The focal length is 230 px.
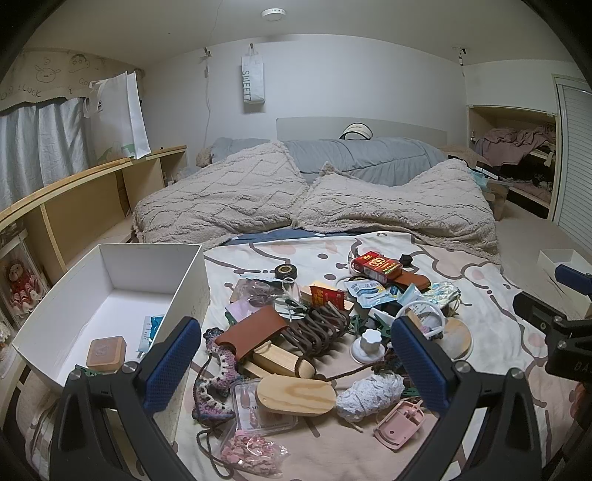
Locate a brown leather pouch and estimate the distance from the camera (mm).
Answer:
(255, 333), 301 mm

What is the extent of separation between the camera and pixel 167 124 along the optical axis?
107.2cm

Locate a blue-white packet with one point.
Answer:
(151, 331)

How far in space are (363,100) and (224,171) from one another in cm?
93.6

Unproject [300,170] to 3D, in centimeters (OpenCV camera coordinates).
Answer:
(3.0, -35.6, 92.7)

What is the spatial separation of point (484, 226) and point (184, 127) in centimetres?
151.3

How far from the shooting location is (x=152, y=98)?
0.966 metres

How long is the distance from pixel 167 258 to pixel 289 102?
1.124 m

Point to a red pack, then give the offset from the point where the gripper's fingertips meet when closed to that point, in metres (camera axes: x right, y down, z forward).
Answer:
(377, 266), offset (0.162, -0.012, 0.289)

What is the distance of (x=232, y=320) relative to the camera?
1.151ft

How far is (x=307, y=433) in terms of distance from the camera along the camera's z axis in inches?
7.94

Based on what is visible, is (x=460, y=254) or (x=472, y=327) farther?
(x=460, y=254)

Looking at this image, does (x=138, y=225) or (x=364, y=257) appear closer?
(x=364, y=257)

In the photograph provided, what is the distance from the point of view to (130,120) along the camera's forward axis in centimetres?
57.5

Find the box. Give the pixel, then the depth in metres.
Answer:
(122, 281), 0.395 metres

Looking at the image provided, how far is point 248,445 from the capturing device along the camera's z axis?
186 mm

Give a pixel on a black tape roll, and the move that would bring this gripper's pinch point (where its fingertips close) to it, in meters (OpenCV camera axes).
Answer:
(286, 272), offset (-0.014, 0.003, 0.351)

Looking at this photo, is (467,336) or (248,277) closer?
(467,336)

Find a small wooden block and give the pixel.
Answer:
(106, 353)

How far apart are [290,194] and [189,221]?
14.53 inches

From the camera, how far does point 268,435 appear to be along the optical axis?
7.91 inches

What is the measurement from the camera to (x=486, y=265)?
43.6 centimetres

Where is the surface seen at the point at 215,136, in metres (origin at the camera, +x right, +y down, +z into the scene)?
(-0.457, -0.688, 1.147)
